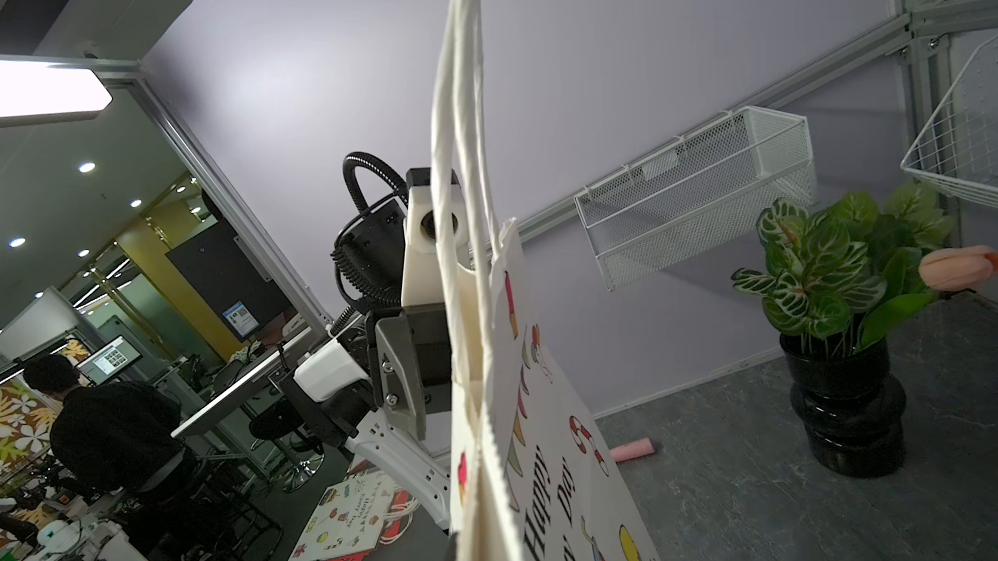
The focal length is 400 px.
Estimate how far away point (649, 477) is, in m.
0.645
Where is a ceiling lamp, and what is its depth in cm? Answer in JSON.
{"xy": [8, 99], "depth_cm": 48.8}
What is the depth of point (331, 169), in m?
0.720
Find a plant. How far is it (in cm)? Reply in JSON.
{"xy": [841, 286], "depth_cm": 38.6}
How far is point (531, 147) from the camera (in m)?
0.651
